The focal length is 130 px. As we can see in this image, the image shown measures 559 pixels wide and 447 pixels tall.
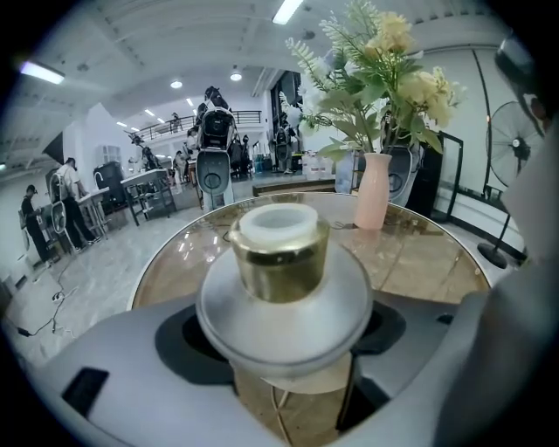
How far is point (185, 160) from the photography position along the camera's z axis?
277.5cm

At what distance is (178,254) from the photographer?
21.3cm

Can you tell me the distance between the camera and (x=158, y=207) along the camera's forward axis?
1.73 metres

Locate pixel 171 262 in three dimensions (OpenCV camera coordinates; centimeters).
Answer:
(-19.9, 7.3, 19.4)

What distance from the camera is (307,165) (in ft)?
8.72

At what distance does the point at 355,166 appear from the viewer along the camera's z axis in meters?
1.69

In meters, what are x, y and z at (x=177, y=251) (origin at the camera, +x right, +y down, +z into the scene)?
(-0.202, 0.057, 0.215)

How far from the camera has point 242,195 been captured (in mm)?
2415

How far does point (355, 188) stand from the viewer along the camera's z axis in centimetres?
185.1

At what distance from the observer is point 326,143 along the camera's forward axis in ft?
9.55

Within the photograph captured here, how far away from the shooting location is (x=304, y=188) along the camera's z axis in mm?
2486

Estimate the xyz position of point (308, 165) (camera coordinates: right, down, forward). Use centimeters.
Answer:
(58.0, -120.0, 259.3)
